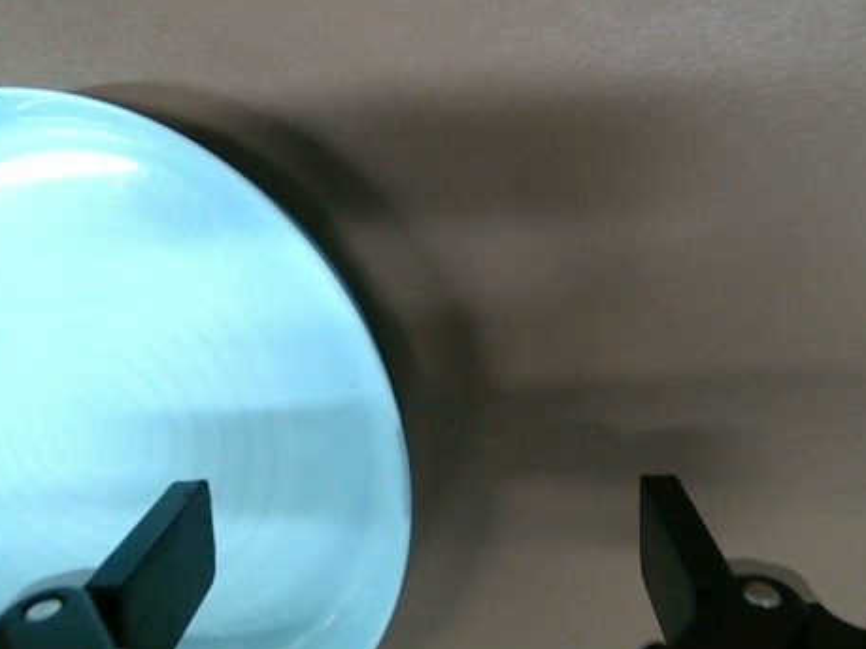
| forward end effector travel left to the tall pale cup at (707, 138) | no tall pale cup in view |
